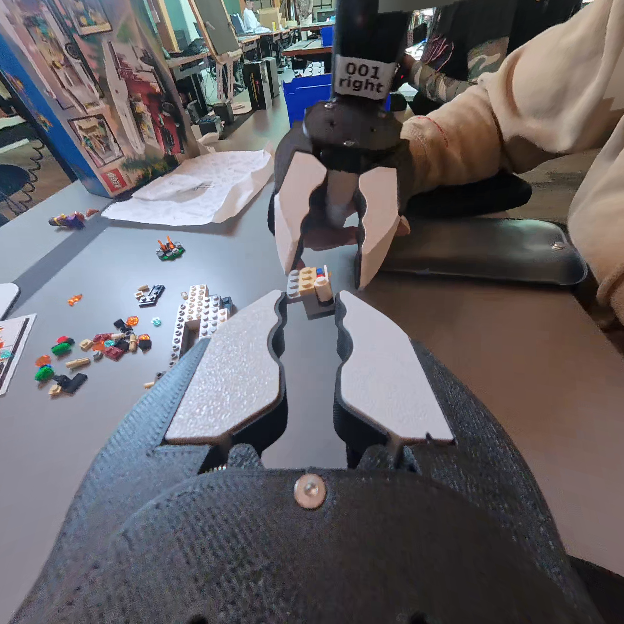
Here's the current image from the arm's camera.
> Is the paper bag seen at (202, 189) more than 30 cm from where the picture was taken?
yep
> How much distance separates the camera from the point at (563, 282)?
The point at (563, 282) sits about 23.7 cm away.
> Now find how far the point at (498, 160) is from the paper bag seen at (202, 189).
I get 44.3 cm.
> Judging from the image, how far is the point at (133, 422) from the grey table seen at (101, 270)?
34.2 cm or so.
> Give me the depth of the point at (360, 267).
Depth: 16.1 cm.
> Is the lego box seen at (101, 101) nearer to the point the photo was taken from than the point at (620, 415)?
nope
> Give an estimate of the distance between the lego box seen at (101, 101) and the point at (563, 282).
Around 65.6 cm.
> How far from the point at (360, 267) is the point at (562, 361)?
They're about 17.6 cm apart.
